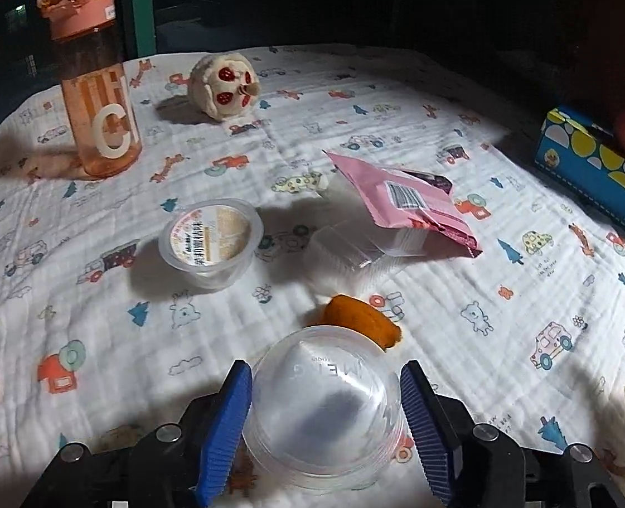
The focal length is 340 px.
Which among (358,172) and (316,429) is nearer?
(316,429)

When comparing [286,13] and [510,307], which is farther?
[286,13]

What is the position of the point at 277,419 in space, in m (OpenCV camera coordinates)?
(-0.014, 0.062, 0.118)

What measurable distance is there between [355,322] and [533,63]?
2.353ft

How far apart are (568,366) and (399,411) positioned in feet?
0.54

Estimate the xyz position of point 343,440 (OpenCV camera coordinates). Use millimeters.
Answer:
(11, 68, 112)

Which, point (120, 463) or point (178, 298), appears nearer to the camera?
point (120, 463)

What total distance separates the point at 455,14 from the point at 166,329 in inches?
34.24

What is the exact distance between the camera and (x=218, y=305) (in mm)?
216

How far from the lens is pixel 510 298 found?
0.23 meters

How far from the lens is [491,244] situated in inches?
10.70

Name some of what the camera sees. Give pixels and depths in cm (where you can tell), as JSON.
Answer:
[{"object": "upturned clear plastic cup", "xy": [325, 410]}, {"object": "orange water bottle", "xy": [93, 81]}, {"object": "orange peel", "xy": [364, 321], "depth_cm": 19.1}, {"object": "pink snack wrapper", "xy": [408, 207], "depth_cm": 21.1}, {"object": "round plush toy", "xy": [224, 84], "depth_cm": 35.4}, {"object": "clear plastic tray", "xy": [353, 251]}]

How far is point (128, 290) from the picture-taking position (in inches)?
8.65

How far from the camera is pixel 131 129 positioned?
0.31 metres

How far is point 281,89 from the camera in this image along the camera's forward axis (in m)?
0.48

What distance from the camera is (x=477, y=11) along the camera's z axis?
0.57 m

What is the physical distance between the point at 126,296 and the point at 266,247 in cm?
11.0

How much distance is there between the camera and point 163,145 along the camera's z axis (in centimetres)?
35.7
